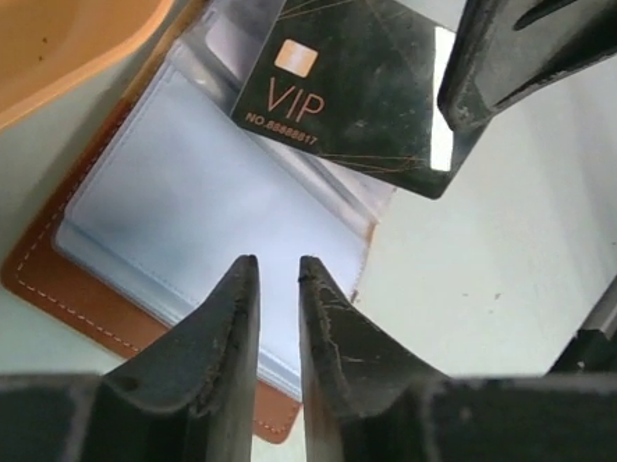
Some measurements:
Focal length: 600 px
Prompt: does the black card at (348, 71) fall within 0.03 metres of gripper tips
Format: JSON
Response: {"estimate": false}

